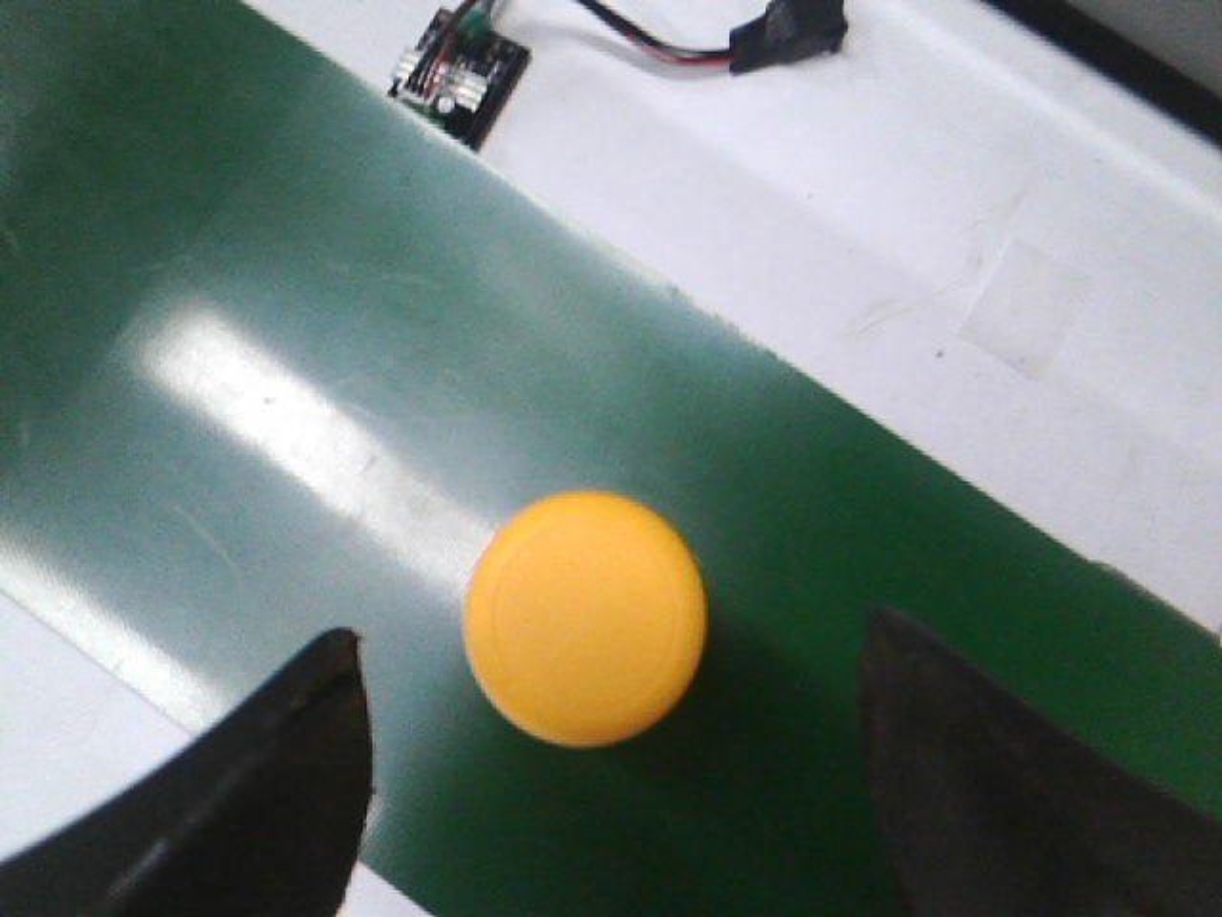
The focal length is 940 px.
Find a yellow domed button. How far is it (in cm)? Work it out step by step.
Position in the image: (583, 629)
Edges: (585, 493), (585, 746)
Size in pixels = 746 - 493 = 253 px
Physical size ≈ 3.9 cm
Depth = focal length × physical size / size in pixels = 940 × 3.9 / 253 = 14.5 cm
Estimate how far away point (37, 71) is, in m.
0.24
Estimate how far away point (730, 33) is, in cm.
32.0
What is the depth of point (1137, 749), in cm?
21.4
